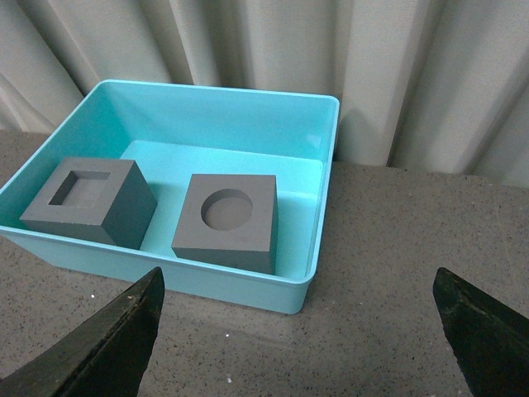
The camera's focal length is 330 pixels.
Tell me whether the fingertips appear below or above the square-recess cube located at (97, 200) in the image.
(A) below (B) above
(A) below
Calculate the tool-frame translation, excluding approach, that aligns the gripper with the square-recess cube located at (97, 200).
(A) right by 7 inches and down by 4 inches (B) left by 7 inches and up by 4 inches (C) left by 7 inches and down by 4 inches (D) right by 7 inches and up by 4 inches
(C) left by 7 inches and down by 4 inches
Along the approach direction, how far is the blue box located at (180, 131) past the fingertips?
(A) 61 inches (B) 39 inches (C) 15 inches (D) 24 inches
(C) 15 inches
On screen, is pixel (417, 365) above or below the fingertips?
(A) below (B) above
(A) below
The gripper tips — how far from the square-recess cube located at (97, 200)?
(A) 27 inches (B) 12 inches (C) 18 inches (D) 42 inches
(B) 12 inches
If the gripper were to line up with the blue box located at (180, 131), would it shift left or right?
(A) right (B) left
(B) left
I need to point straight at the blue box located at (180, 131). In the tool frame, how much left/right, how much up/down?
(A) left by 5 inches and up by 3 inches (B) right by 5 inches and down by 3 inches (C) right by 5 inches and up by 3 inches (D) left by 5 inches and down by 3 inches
(D) left by 5 inches and down by 3 inches
